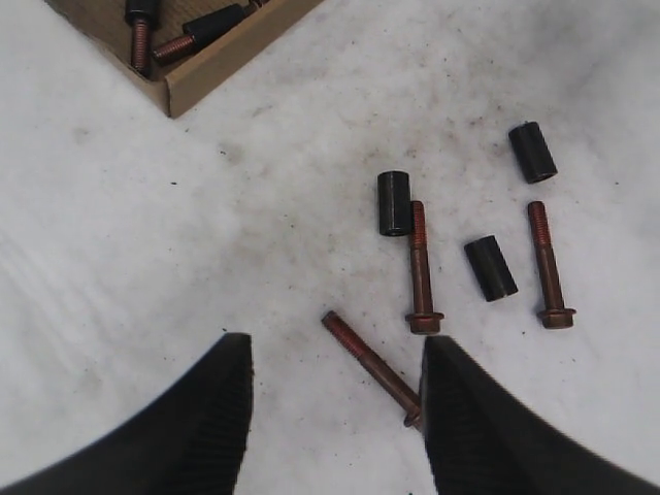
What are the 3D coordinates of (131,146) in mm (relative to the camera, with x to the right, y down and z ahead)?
(-104, -41, 269)

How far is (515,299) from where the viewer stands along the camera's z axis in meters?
0.288

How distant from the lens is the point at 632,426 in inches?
11.08

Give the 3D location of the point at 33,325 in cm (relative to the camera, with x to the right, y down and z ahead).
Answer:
(-13.8, 4.6, 23.8)

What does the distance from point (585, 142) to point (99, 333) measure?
0.301 metres

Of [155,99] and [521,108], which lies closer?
[155,99]

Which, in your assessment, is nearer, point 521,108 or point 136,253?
point 136,253

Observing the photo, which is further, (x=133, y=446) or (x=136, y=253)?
(x=136, y=253)

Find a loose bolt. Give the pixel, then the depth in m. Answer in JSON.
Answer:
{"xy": [371, 367], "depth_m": 0.254}

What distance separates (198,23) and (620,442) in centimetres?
32.1

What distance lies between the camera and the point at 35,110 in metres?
0.264

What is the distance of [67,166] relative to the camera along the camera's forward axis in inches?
10.22

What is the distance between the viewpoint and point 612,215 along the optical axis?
1.034 ft

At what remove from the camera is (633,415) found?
0.283 metres

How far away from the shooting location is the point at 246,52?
280 millimetres

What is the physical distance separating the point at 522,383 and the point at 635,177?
0.154 meters

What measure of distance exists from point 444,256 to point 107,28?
22.5 cm

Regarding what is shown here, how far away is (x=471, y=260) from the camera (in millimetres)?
282
